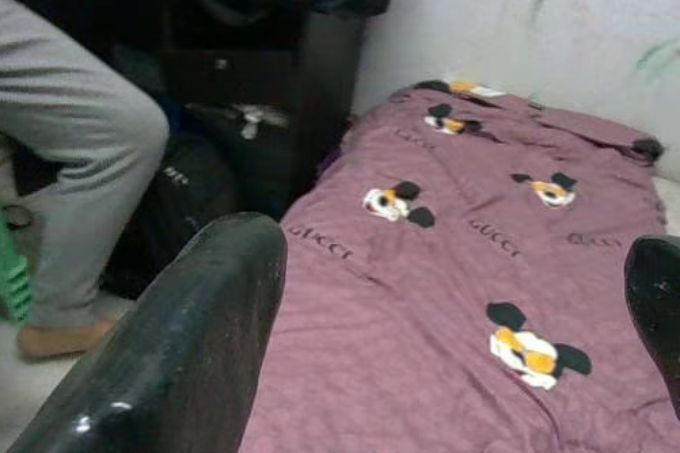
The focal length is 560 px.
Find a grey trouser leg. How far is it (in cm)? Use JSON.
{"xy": [53, 96], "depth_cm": 83.6}
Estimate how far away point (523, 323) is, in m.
0.71
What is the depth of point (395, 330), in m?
0.65
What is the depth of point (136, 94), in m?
0.90
